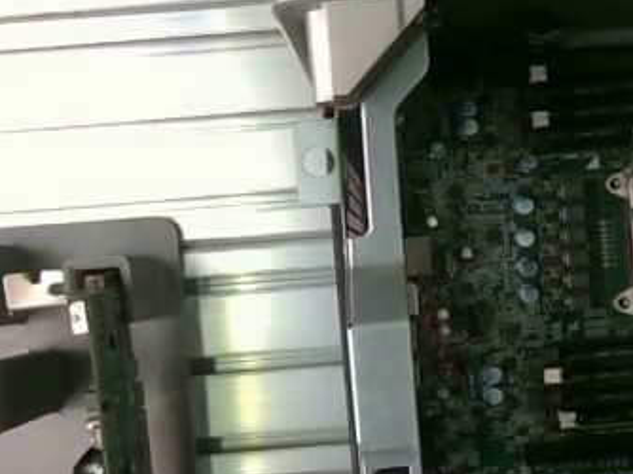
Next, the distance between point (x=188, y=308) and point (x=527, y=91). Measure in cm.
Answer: ~19.3cm
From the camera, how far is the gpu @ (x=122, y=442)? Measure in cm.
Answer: ~31.3cm
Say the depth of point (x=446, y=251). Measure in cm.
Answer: ~34.3cm
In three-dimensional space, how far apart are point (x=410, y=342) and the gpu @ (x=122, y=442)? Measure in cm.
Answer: ~16.5cm
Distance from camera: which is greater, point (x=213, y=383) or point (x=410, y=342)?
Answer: Point (x=213, y=383)
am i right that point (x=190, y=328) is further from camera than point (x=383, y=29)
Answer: Yep
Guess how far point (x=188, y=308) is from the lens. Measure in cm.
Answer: ~37.7cm
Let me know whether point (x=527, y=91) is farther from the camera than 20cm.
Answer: Yep
